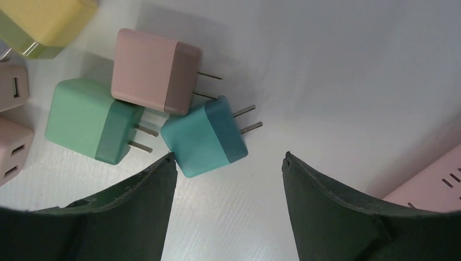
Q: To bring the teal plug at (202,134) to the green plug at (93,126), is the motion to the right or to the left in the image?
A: left
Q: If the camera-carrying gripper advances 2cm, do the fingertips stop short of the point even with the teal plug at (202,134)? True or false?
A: false
